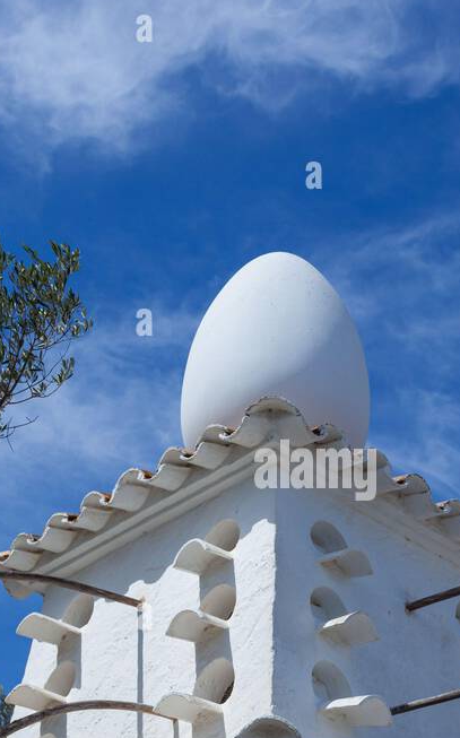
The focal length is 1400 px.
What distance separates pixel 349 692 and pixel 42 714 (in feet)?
7.20

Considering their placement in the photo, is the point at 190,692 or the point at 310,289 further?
the point at 310,289

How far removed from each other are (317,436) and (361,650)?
5.22 ft

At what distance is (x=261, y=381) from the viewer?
432 inches

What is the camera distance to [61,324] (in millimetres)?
10593

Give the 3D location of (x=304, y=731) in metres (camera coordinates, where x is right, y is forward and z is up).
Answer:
(0.49, 9.14, -2.42)

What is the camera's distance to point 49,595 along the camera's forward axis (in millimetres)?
11516

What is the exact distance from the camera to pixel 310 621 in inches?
382

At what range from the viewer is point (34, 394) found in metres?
10.6

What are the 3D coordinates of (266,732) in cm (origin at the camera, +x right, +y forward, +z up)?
(21, 814, -216)

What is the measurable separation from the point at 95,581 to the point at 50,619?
0.51m

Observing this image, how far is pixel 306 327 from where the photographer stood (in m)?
11.2

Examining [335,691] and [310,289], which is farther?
[310,289]

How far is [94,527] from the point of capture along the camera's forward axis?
435 inches

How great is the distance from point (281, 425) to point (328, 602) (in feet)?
4.39

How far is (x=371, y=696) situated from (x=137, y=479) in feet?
8.88

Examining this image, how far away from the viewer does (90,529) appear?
11093mm

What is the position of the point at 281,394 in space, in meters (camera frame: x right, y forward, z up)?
(0.40, 10.88, -0.20)

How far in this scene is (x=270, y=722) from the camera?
809 cm

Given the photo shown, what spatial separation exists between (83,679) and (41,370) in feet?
7.89

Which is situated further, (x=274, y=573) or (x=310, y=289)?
(x=310, y=289)
